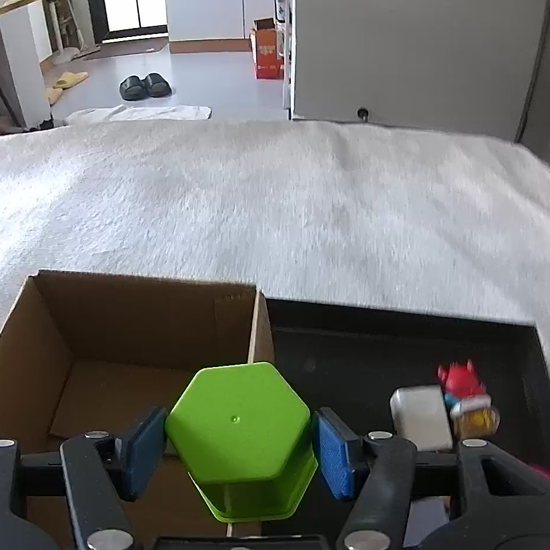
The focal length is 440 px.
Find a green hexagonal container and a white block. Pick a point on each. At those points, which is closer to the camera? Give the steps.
Green hexagonal container: pixel (240, 423), depth ≈ 12.6 cm
White block: pixel (422, 420), depth ≈ 27.3 cm
Comparison: 12.6 < 27.3
Closer to the camera: green hexagonal container
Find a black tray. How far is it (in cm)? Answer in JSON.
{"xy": [404, 335], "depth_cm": 33.4}
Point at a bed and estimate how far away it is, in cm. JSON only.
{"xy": [287, 206], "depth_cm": 48.5}
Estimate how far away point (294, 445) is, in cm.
11.9
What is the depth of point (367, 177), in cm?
51.9
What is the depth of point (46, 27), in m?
2.293
